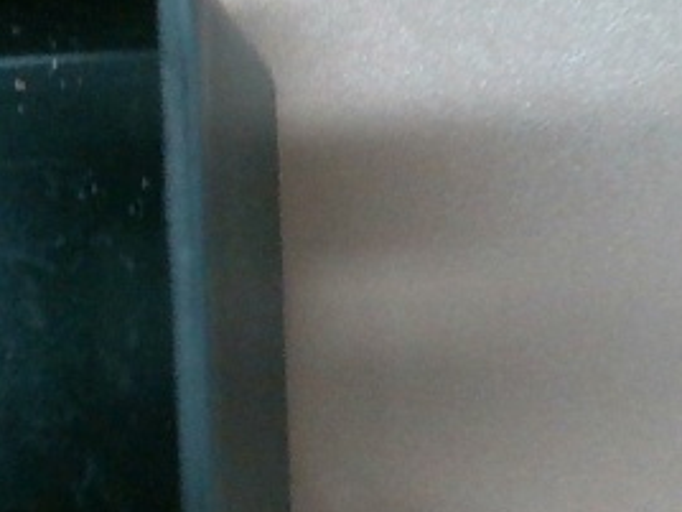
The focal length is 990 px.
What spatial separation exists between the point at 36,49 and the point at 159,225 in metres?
0.05

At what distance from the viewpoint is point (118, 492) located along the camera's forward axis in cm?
23.3

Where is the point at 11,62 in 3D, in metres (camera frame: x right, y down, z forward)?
(-0.074, -0.043, 0.222)

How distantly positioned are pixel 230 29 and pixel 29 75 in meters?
0.09

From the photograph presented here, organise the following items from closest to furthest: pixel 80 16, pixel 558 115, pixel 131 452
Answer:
pixel 80 16 → pixel 558 115 → pixel 131 452

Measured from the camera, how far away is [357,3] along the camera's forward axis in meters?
0.21

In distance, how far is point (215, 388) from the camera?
132 millimetres

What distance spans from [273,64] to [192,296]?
0.324 feet

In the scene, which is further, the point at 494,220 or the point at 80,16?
the point at 494,220

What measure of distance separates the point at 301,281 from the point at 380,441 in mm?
41

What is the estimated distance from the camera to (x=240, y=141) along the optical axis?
15.8 cm

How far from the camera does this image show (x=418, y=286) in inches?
8.63

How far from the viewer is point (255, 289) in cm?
17.2

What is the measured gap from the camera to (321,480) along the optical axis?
9.06 inches

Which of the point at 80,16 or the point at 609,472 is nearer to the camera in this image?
the point at 80,16

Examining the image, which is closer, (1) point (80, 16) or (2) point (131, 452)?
(1) point (80, 16)

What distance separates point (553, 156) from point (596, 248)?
22 mm

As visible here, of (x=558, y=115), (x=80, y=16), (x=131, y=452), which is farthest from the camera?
(x=131, y=452)

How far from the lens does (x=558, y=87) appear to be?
0.684 feet

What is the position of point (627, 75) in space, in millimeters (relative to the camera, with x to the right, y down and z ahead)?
(58, -36, 207)

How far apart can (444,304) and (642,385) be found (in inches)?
1.85

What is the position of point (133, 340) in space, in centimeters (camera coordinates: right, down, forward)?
(-4.9, 2.0, 22.8)

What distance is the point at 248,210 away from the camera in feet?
0.55
